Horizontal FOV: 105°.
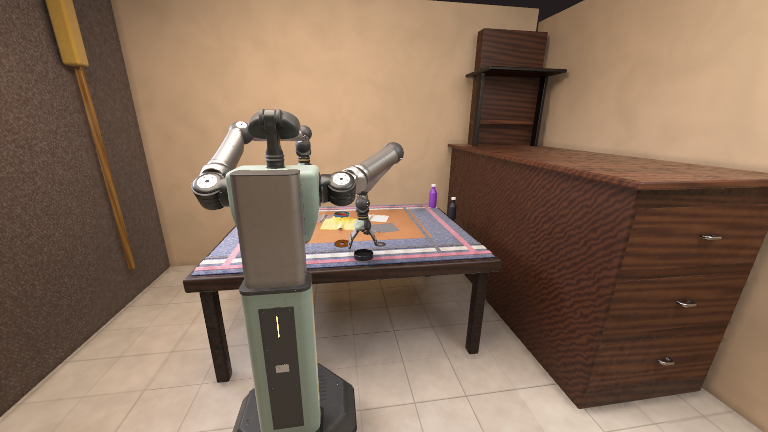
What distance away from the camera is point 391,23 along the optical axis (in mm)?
2780

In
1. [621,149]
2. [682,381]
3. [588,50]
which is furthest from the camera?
[588,50]

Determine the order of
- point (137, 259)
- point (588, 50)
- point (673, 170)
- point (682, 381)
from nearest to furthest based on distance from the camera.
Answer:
point (673, 170) < point (682, 381) < point (588, 50) < point (137, 259)

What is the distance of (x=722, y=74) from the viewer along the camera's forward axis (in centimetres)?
161.7

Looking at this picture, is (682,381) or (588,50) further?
(588,50)

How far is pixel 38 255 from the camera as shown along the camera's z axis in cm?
176.2

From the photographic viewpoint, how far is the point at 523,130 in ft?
10.11

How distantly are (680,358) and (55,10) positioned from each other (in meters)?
4.17

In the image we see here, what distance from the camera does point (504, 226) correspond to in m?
2.26

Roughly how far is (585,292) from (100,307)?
3.20m

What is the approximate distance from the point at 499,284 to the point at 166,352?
7.897ft

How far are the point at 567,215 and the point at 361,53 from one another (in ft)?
7.48

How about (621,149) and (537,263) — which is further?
(621,149)

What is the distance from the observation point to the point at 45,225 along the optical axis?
1811 mm

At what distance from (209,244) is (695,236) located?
145.63 inches

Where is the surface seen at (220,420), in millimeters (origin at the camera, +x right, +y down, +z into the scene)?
(-838, 1049, 1534)

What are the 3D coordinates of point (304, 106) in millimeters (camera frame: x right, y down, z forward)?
(-764, -1052, 2875)

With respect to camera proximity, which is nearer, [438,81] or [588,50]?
[588,50]

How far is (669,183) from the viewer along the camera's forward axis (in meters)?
1.20

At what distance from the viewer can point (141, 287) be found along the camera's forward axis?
2.66 meters

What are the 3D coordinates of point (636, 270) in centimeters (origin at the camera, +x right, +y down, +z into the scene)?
(115.9, 25.0, 137.4)

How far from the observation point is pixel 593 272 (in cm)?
148.2

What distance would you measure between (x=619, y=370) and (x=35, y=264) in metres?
3.31
